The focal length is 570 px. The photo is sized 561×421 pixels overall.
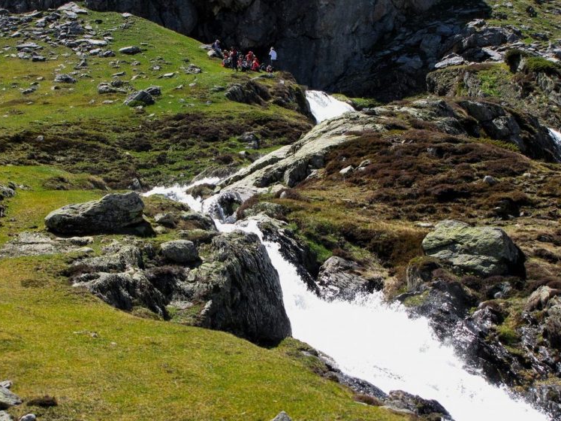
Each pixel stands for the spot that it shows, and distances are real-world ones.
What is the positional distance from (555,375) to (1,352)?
2317cm

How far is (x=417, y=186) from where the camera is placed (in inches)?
1864

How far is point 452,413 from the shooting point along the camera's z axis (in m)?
24.1

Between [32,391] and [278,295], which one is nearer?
[32,391]

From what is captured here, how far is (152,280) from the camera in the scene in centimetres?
2584

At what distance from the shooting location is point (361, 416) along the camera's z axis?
16.2 metres

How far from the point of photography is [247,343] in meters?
22.4

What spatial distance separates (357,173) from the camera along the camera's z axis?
170ft

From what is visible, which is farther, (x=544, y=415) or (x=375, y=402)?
(x=544, y=415)

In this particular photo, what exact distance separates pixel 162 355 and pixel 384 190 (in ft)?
106

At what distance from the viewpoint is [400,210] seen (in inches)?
1751

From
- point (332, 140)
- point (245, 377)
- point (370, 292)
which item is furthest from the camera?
point (332, 140)

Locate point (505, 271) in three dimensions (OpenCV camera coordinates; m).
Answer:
(12.89, 3.47, 32.61)

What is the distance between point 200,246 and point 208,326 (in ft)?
19.6

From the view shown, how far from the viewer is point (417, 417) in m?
19.8

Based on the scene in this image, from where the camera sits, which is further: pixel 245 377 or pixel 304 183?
pixel 304 183

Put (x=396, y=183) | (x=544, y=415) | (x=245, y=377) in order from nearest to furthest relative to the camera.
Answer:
(x=245, y=377)
(x=544, y=415)
(x=396, y=183)

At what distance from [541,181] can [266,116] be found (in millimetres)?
42432

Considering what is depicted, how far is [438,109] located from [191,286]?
5077cm

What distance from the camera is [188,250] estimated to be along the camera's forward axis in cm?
2797

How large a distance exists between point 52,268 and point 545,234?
99.6 ft

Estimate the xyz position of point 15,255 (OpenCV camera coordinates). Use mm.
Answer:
(-12728, 2145, 27128)

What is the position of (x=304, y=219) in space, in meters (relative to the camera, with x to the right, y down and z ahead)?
(1.74, 0.68, 41.10)
